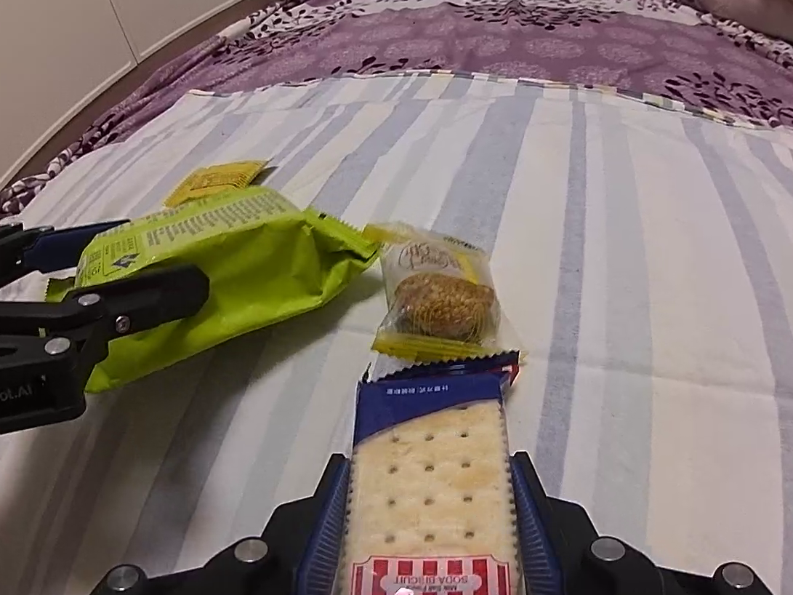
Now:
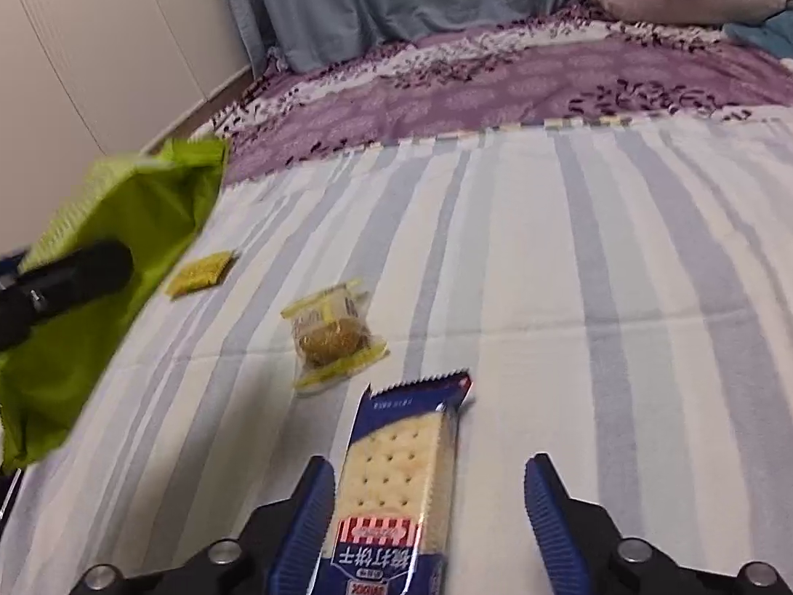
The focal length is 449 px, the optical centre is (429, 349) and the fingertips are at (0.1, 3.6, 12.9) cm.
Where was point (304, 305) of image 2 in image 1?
[418, 237]
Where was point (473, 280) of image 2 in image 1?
[634, 284]
